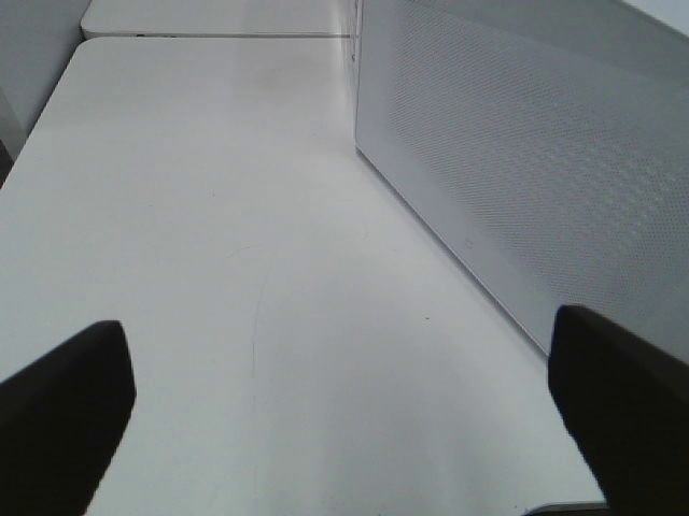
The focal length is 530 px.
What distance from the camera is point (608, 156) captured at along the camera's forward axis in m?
0.280

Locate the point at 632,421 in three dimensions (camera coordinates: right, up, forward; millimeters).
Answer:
(50, -33, 93)

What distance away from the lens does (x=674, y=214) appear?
0.848ft

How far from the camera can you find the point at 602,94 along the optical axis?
10.66 inches

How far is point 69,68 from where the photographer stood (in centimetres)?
64.3

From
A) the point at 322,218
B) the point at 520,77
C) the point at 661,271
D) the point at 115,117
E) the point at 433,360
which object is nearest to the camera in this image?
the point at 661,271

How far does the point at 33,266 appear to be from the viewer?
446 mm

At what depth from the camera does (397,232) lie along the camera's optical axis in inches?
18.64

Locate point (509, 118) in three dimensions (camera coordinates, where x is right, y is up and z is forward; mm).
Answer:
(105, 73, 335)

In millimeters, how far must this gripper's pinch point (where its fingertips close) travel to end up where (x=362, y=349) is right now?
282

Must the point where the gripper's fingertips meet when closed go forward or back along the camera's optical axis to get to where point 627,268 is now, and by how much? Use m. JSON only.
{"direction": "forward", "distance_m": 0.174}

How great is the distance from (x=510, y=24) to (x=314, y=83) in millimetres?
349

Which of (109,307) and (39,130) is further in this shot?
(39,130)

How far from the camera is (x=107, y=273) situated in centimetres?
44.1

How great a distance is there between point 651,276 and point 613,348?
0.217 meters

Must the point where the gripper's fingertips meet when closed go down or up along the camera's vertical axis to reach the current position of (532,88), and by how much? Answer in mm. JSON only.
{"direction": "up", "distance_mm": 116}

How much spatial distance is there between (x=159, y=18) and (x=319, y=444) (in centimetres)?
61.1

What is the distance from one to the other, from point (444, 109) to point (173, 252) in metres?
0.253

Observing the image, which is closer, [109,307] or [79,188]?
[109,307]

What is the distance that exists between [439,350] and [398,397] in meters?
0.049

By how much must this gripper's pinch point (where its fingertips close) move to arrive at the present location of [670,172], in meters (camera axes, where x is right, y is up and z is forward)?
(0.154, 0.061, 0.132)

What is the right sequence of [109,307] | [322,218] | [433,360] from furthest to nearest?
1. [322,218]
2. [109,307]
3. [433,360]

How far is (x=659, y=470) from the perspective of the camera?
3.37 inches

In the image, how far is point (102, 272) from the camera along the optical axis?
44.2 cm

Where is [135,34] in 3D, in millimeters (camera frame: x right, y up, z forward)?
(-269, 259, 695)

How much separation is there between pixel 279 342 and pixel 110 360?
0.295 metres

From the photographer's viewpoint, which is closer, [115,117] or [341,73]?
[115,117]
